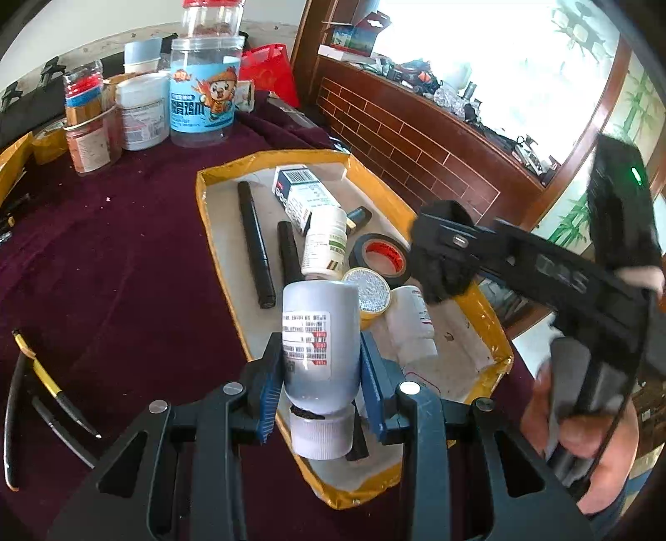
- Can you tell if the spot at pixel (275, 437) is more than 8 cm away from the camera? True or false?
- True.
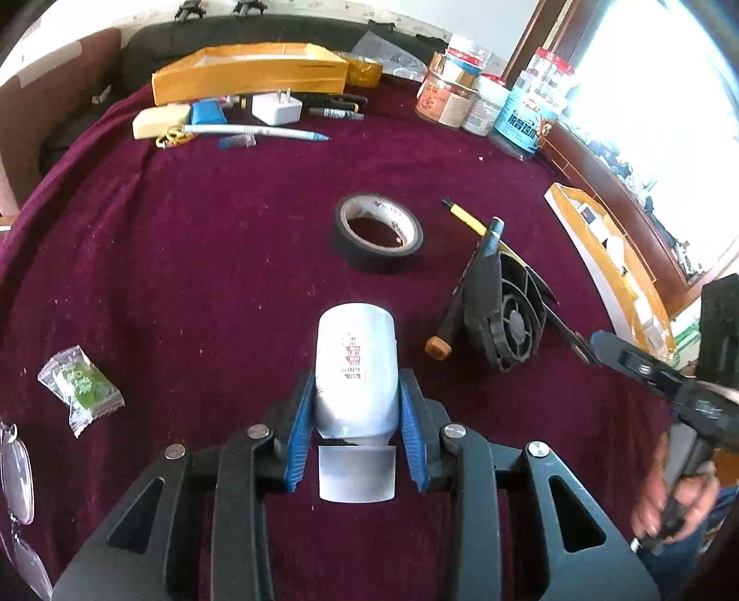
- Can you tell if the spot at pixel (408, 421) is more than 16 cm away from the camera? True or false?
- False.
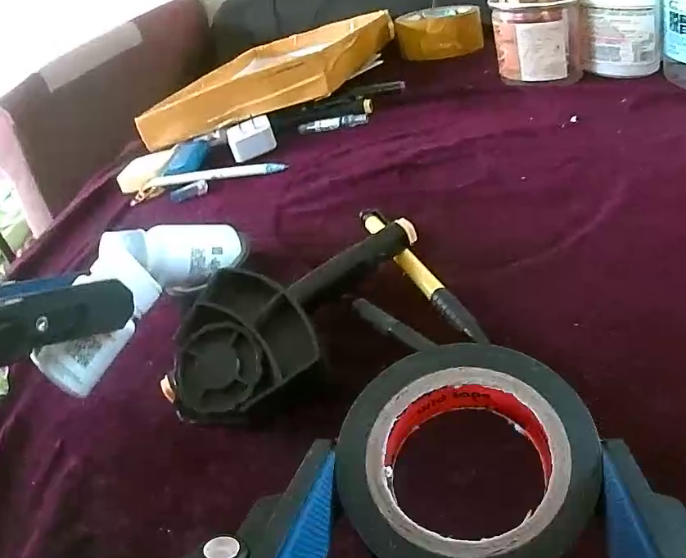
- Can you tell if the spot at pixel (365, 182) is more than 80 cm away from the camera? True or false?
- False.
